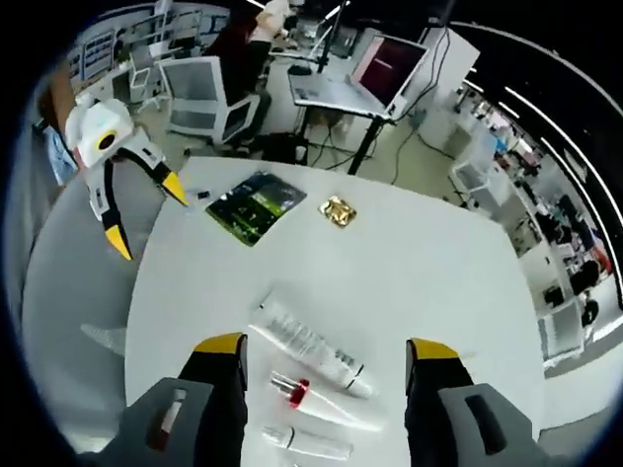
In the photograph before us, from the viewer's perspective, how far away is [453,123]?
2.41 m

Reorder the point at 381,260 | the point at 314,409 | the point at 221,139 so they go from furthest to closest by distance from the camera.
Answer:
the point at 221,139, the point at 381,260, the point at 314,409

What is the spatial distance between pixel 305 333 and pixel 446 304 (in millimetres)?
295

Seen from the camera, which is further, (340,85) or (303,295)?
(340,85)

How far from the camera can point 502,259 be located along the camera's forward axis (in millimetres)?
505

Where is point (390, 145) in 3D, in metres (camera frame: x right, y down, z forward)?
(0.999, -1.148, 2.395)

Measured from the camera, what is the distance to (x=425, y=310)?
0.32m

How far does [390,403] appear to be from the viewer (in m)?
0.21

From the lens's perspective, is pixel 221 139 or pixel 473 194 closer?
pixel 221 139

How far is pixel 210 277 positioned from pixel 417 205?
1.610ft

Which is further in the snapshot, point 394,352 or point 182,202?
point 394,352

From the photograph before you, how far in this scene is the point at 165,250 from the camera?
10.49 inches

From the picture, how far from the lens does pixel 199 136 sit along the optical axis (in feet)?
3.49

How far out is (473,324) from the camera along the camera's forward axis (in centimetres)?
32.6

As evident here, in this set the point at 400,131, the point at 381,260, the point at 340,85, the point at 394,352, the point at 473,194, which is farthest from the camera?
the point at 400,131

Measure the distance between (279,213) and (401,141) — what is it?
115.15 inches

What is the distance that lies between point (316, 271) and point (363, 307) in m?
0.09

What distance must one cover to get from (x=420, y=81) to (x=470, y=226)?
3984mm

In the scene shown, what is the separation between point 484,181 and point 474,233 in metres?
1.22

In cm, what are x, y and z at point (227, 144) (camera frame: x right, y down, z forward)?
(-55.7, -58.8, 121.4)

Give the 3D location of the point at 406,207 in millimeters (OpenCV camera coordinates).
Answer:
(230, -65, 471)

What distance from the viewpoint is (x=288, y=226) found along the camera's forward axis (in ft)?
1.15

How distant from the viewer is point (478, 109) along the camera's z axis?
9.437 feet
